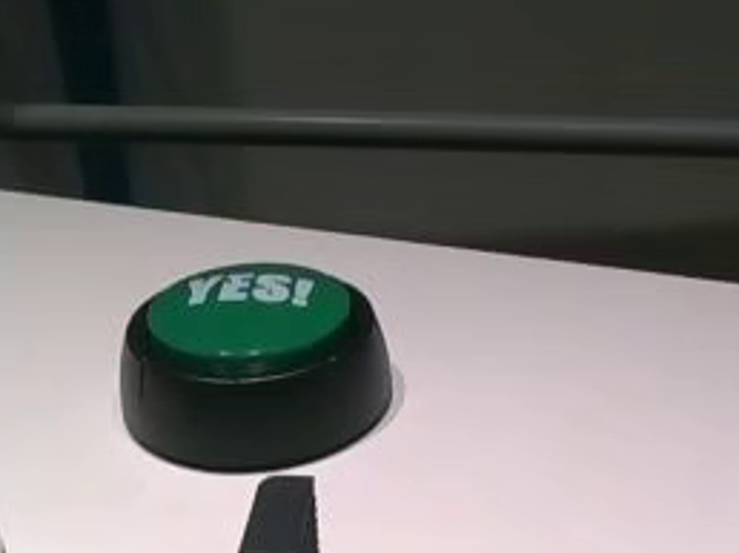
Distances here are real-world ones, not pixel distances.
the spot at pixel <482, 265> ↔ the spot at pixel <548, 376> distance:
9.1 centimetres
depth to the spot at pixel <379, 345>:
36.9 centimetres
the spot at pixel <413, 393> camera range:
37.9 centimetres
